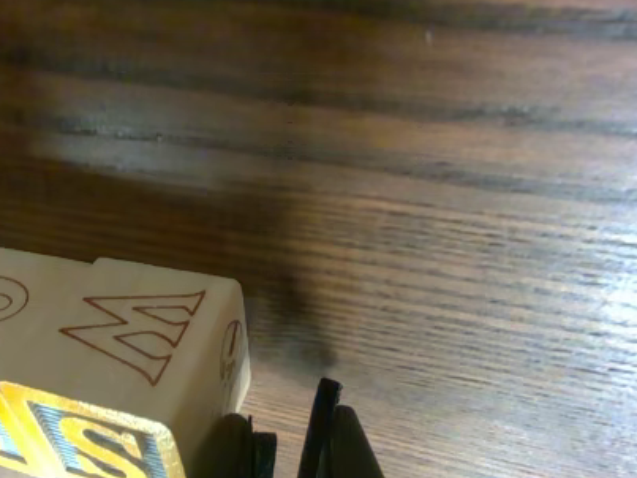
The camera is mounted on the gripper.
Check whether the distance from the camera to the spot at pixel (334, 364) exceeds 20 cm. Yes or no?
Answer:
No
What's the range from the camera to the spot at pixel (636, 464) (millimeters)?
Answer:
That's 97 mm.
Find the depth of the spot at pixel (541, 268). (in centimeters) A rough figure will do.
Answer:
The depth is 8 cm.
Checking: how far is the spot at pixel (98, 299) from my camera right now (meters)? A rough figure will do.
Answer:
It's roughly 0.08 m from the lens.
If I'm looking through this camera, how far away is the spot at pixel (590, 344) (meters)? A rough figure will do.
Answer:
Roughly 0.08 m.
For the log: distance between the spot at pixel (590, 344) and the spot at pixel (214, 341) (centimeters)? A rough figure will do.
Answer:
About 6 cm.
